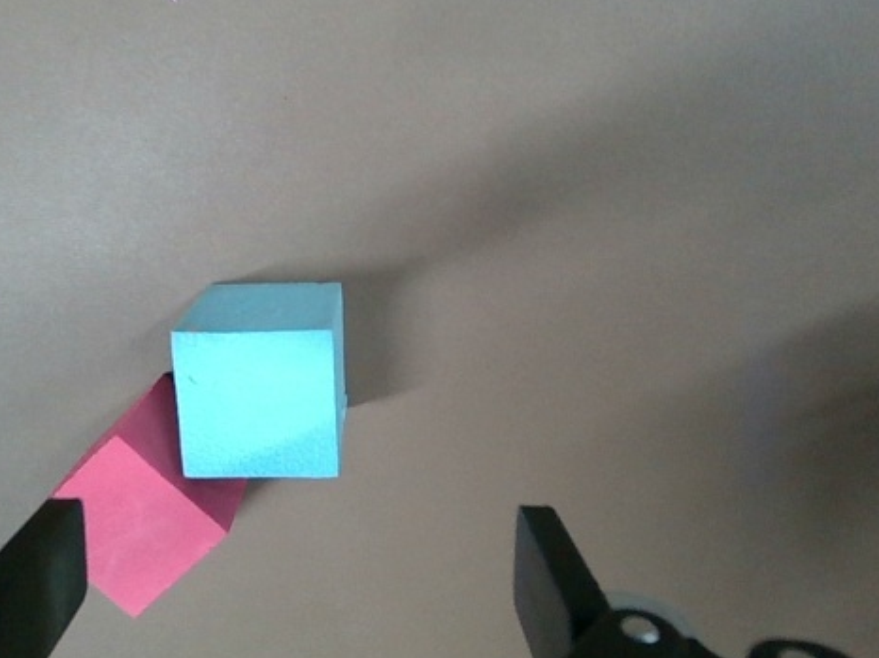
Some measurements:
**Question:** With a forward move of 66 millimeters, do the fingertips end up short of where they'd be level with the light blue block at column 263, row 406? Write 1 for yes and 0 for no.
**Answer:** 1

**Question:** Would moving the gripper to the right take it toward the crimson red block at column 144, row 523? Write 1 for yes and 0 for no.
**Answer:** 0

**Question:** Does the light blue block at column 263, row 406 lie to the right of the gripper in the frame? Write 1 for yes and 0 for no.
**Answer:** 0

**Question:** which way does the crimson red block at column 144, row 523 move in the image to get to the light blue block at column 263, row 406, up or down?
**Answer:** up

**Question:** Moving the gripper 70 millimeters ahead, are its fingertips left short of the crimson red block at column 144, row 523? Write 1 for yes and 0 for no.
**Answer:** 1

